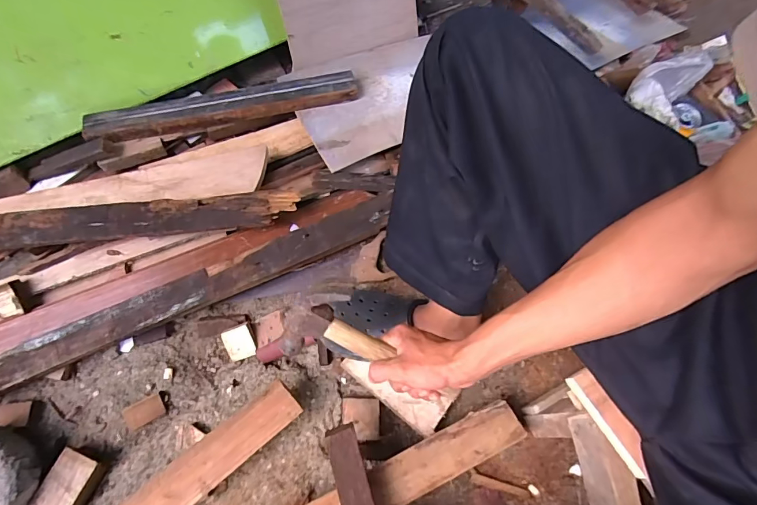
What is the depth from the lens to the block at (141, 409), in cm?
69.9
